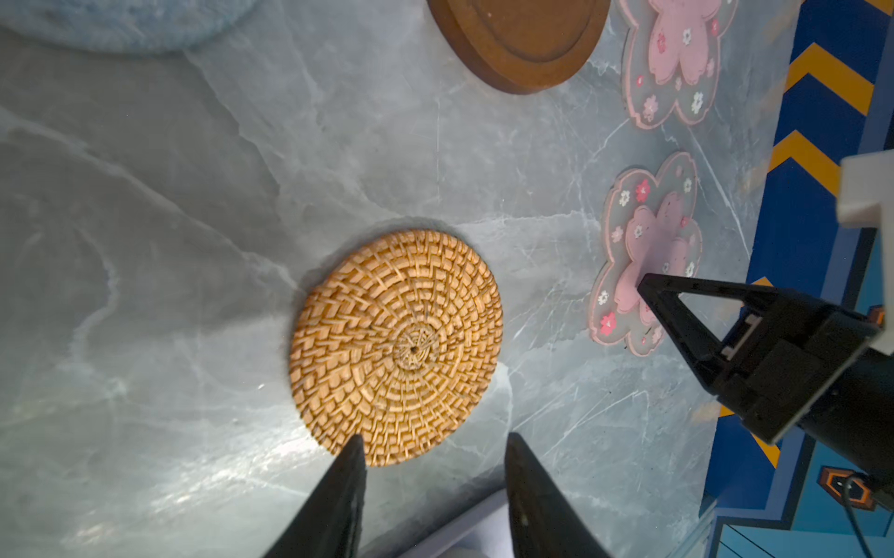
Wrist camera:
> How wide is the rattan coaster located at (398, 335), for grasping purposes? Answer in meters.
0.105 m
> Which lies at the greater depth: the whole dark-brown wooden disc coaster located at (526, 43) or the pink flower located at (644, 189)?
the pink flower
